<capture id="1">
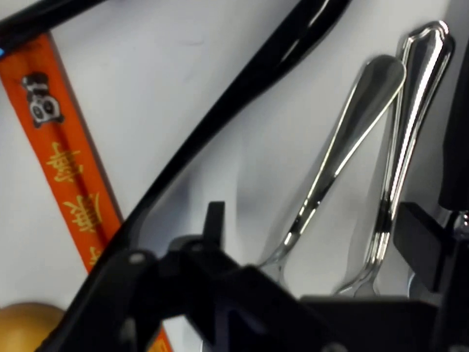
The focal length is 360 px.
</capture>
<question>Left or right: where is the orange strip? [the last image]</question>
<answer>Left.</answer>
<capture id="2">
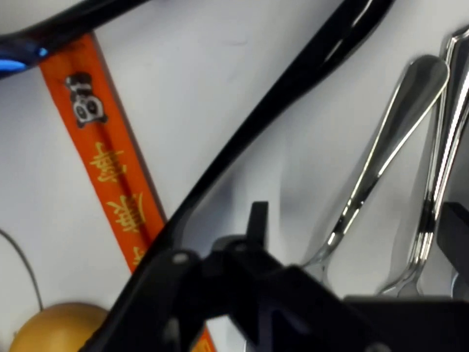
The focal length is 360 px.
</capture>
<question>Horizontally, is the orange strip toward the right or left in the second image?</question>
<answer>Left.</answer>
